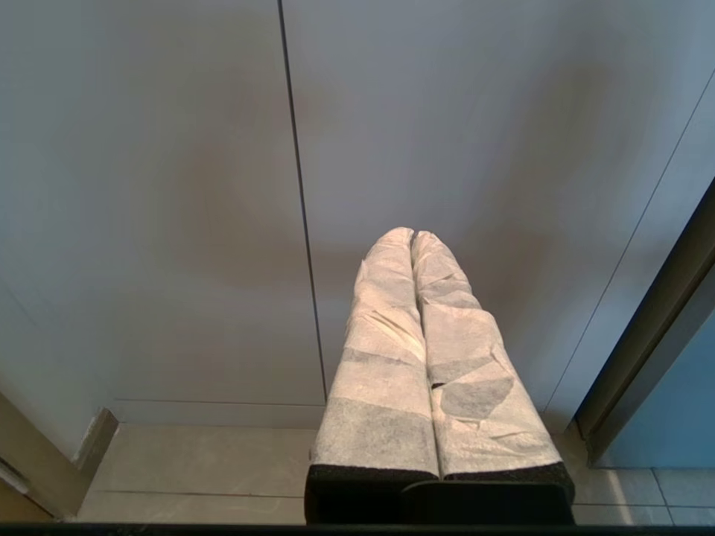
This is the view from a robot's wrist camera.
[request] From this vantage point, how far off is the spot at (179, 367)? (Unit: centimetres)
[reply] 94.3 centimetres
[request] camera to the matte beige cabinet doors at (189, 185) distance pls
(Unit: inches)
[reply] 25.1 inches
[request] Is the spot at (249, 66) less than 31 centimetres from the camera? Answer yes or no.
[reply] No
